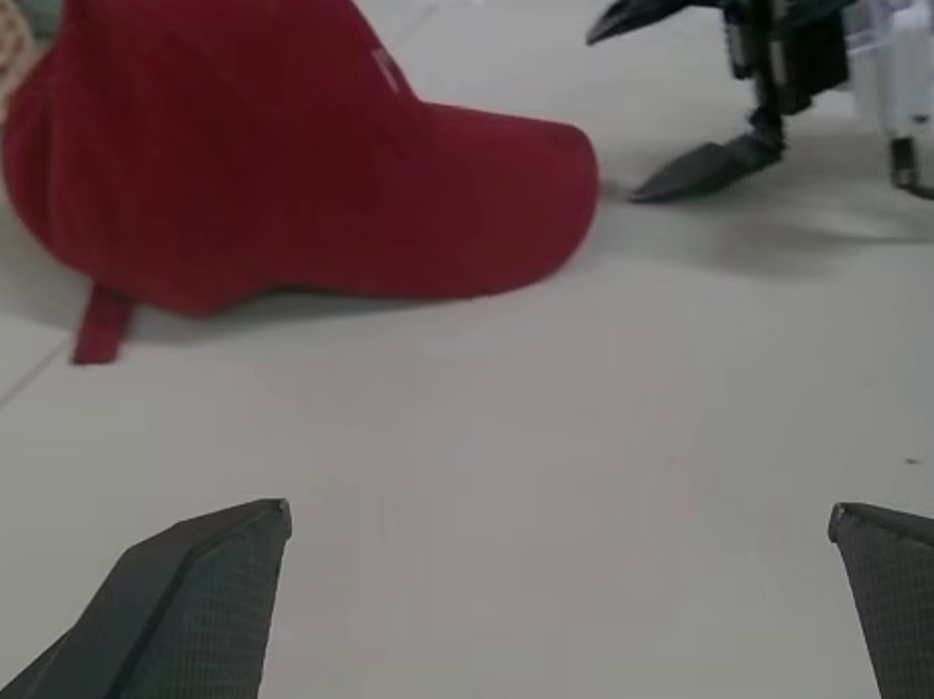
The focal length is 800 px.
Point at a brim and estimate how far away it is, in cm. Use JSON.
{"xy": [495, 211], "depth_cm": 33.1}
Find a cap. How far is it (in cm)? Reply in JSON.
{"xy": [219, 140], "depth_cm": 28.0}
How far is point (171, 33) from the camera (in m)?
0.270
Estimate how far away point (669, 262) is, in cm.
33.9
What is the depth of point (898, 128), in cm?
30.8
